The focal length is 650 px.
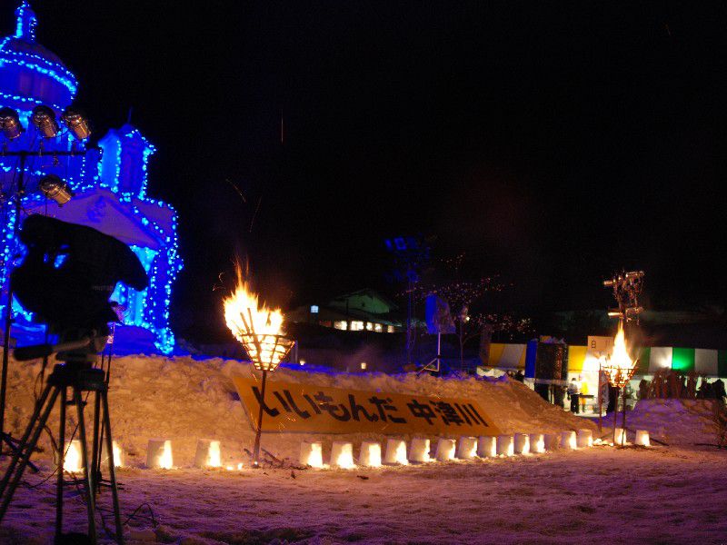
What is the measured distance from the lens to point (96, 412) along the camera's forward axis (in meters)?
4.70

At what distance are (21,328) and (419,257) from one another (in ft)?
71.9

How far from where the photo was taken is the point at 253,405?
11047mm

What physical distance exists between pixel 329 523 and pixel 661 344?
95.7ft

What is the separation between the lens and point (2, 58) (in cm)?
1948

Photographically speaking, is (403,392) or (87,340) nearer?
(87,340)

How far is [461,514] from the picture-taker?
686 centimetres

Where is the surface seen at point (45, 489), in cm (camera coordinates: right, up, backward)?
(-328, -224, -668)

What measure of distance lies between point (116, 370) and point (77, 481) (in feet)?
18.6

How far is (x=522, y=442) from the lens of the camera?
43.7ft

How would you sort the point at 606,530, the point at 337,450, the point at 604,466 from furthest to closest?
the point at 604,466, the point at 337,450, the point at 606,530

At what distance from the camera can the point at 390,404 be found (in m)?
13.5

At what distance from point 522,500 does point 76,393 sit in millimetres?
5712

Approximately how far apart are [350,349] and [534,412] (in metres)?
23.1

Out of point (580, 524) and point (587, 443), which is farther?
point (587, 443)

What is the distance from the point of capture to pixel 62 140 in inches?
744

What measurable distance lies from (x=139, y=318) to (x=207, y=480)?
11790 millimetres

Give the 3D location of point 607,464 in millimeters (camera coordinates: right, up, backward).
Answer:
(4530, -3569, -12000)

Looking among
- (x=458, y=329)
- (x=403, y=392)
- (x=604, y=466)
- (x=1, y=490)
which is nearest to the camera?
(x=1, y=490)

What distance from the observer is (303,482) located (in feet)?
27.7

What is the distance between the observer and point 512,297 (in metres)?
53.8

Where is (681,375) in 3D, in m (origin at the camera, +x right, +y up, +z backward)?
(12.82, -4.16, -26.08)

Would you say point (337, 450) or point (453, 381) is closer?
point (337, 450)
